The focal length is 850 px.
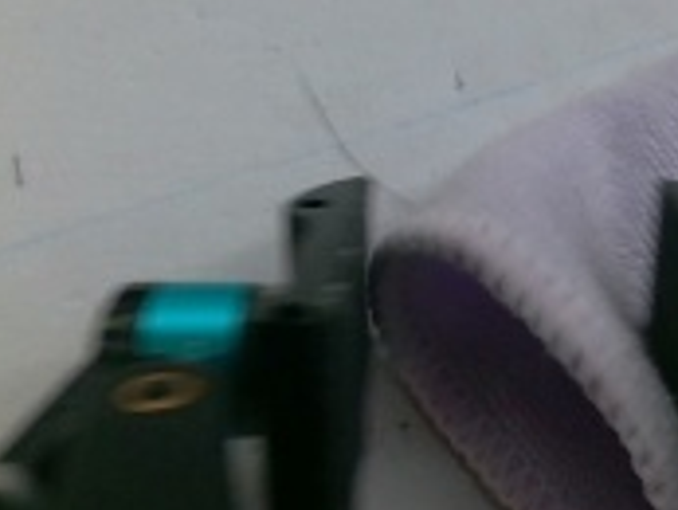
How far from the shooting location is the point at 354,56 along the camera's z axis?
0.13 meters

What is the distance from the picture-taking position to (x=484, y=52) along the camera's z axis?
135 millimetres

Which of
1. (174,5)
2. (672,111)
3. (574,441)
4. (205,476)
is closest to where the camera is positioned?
(205,476)

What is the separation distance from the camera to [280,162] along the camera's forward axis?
124mm

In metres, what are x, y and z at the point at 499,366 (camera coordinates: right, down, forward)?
(0.017, 0.012, 0.089)

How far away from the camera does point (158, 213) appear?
121 millimetres

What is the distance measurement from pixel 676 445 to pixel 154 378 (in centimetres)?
4.7

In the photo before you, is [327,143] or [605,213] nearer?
[605,213]

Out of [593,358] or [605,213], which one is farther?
[605,213]

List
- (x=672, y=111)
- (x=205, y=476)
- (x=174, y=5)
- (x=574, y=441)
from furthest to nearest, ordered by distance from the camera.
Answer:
(x=174, y=5) → (x=672, y=111) → (x=574, y=441) → (x=205, y=476)

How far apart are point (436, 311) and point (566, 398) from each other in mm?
16

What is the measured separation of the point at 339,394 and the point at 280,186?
2.10 inches

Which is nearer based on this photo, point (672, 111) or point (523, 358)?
point (523, 358)

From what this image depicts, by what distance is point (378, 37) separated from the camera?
136 millimetres

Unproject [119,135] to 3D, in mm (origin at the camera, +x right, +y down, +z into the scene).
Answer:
(-31, -18, 127)

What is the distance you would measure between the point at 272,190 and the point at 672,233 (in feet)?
0.19

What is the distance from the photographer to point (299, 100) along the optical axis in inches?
5.12

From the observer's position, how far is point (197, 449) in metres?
0.06

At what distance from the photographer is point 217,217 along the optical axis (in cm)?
12.0

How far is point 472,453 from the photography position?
87 mm

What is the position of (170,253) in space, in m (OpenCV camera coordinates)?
(-0.022, 0.000, 0.118)

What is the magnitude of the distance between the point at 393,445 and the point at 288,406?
2.0 cm
